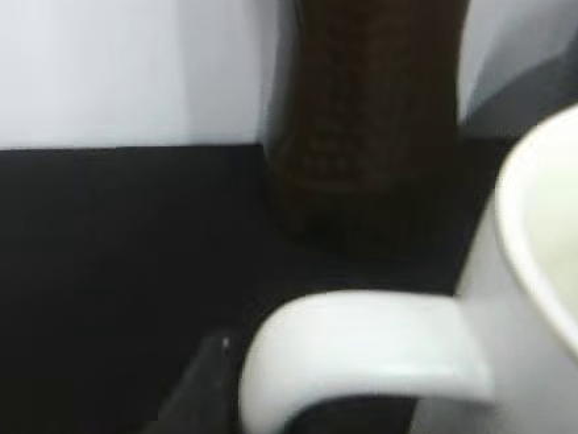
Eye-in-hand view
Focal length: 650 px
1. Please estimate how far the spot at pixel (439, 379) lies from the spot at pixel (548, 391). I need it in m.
I'd say 0.012 m.
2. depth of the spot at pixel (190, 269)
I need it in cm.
About 18.3 cm from the camera.
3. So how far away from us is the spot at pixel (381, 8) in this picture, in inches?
It's 5.7 in away.
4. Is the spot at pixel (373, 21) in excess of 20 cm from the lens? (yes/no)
No.
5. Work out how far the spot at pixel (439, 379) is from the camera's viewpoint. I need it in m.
0.077 m or so.
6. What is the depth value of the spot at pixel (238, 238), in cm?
The camera is 19.4 cm from the spot at pixel (238, 238).
